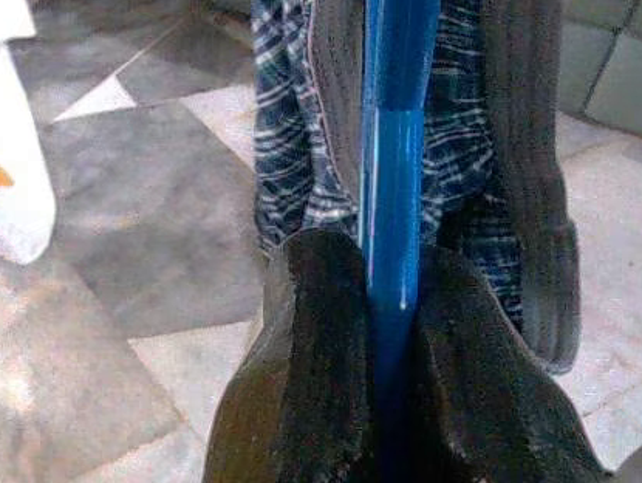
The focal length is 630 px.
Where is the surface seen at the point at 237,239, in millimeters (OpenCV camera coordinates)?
(-123, -3, 931)

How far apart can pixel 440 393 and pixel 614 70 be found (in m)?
0.932

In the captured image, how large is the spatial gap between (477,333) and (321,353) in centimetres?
1.7

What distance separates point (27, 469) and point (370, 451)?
838mm

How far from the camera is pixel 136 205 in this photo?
0.980 metres

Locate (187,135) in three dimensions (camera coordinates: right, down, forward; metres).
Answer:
(-0.223, -0.177, 1.052)

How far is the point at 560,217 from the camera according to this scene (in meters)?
0.155

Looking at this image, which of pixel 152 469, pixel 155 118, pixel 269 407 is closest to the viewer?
pixel 269 407

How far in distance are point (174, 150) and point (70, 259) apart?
0.788ft

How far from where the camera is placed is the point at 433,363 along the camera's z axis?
0.217ft

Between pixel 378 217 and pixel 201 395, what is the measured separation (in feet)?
2.537

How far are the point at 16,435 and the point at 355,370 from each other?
85.7 cm

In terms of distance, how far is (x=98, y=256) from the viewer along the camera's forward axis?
933 mm

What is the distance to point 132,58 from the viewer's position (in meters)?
1.171

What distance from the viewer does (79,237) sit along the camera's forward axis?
3.128ft

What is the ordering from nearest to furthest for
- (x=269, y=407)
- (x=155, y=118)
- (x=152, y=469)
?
(x=269, y=407)
(x=152, y=469)
(x=155, y=118)

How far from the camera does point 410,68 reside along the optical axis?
0.074 metres

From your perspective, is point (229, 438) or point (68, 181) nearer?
point (229, 438)

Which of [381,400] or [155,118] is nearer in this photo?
[381,400]

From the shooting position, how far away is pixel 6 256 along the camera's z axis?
900 mm

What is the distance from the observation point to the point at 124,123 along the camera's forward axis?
3.541ft

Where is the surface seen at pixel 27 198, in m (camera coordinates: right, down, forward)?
(-0.395, -0.057, 0.846)

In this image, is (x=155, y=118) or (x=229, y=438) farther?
(x=155, y=118)
